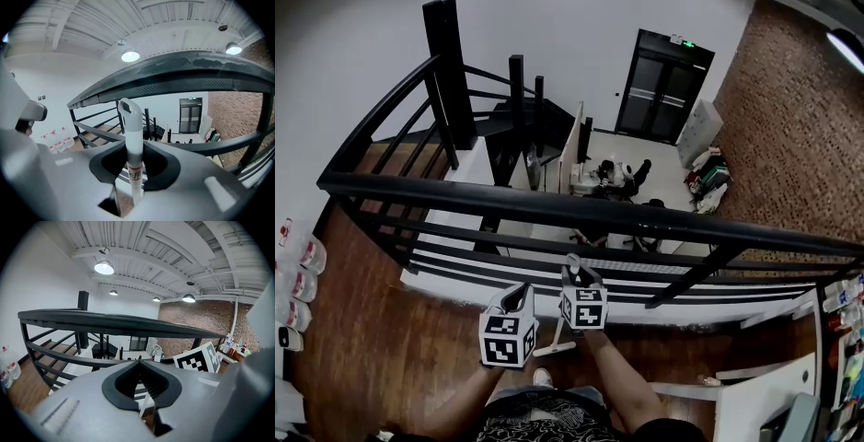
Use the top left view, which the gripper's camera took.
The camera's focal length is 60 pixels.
How far back from the lens is the surface at <162, 104>?
Answer: About 5.1 metres from the camera.
how far away is the surface at <159, 117> from the surface at <100, 117>
Answer: About 4.6 metres apart.
which one is more distant the surface at <159, 117> or the surface at <95, 77>
Answer: The surface at <159, 117> is deeper.
